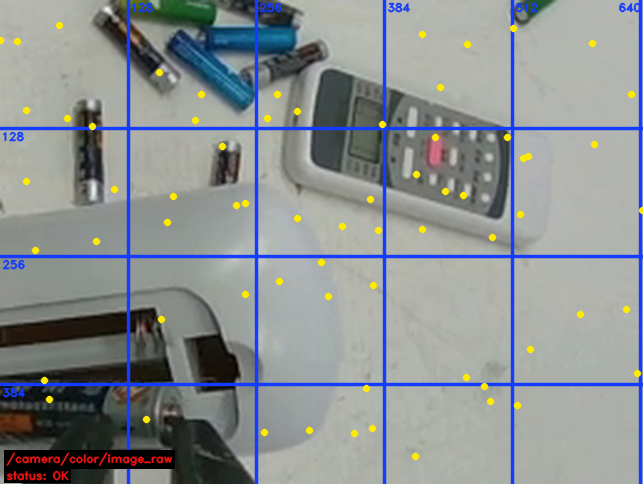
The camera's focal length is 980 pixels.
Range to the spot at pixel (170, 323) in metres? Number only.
0.139
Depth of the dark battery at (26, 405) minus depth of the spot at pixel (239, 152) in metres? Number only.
-0.266
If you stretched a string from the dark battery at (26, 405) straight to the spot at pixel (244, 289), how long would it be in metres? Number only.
0.040
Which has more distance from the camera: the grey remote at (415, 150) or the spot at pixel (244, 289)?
grey remote at (415, 150)
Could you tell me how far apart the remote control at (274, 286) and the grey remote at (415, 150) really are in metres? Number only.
0.313
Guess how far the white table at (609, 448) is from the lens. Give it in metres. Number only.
0.490
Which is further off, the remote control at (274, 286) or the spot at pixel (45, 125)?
spot at pixel (45, 125)
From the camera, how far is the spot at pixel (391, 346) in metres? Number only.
0.439
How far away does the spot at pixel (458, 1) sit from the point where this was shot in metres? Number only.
0.497
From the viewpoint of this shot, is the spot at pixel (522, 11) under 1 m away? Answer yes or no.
yes
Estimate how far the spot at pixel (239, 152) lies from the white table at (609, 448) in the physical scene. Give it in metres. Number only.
0.233
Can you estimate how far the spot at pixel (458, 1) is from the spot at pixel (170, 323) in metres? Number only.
0.388
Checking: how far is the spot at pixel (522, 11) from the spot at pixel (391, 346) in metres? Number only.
0.185
